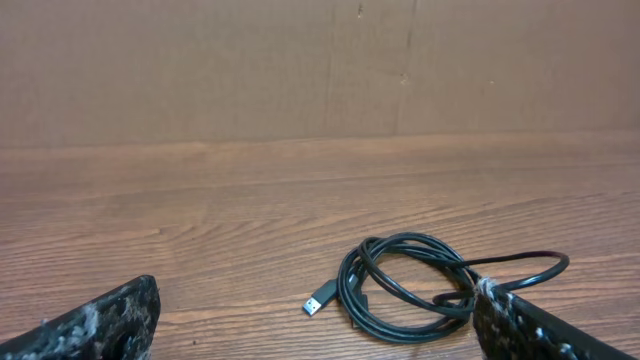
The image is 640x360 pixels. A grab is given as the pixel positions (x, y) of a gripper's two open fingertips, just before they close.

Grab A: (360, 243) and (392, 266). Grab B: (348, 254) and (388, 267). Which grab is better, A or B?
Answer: A

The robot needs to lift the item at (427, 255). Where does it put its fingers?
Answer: [[389, 230], [408, 269]]

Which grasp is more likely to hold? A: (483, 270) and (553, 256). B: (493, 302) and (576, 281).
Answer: B

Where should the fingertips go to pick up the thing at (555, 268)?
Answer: [[498, 302], [580, 289]]

